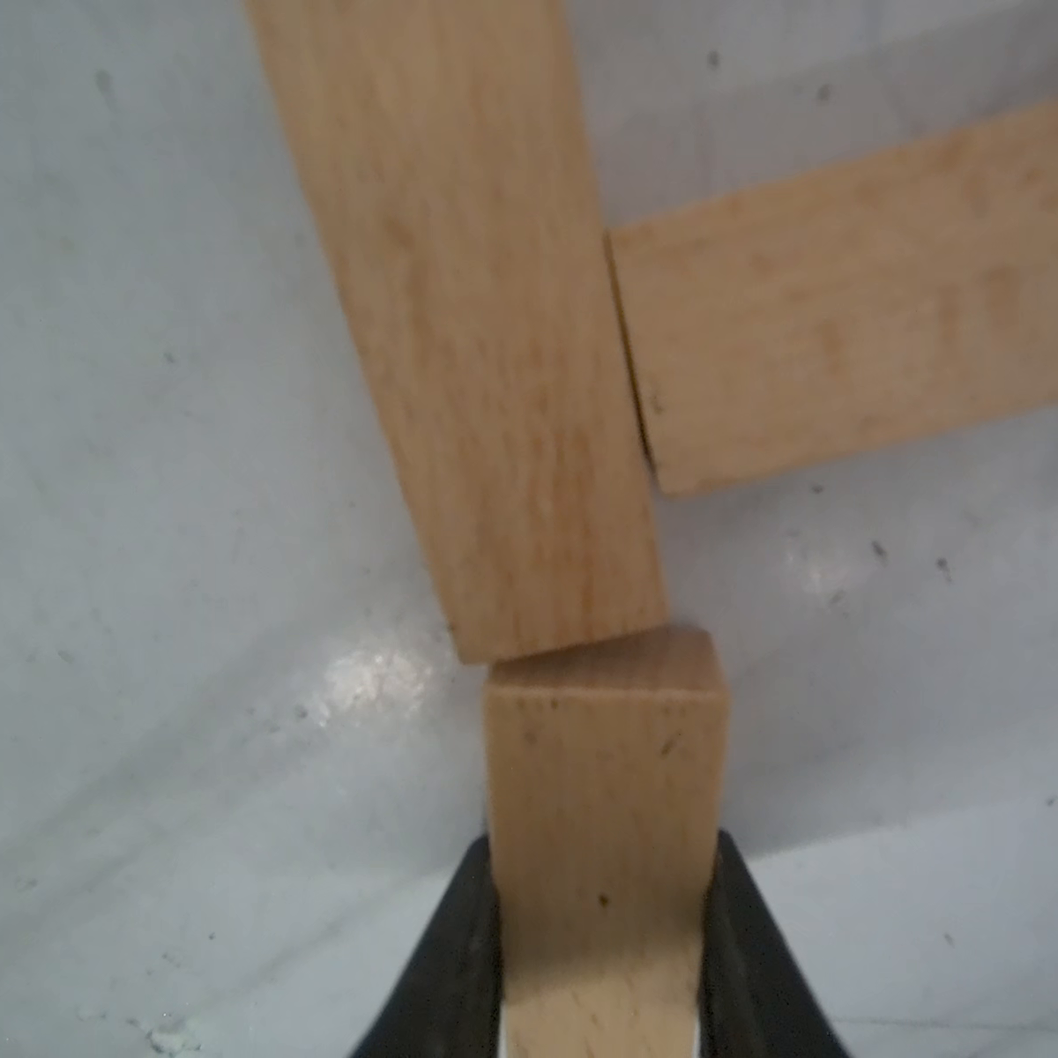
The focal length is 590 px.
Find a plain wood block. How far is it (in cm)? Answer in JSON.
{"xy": [427, 93], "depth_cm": 4.8}
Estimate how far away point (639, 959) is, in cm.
8.2
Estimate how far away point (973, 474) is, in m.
0.075
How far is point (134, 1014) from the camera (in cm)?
10.8
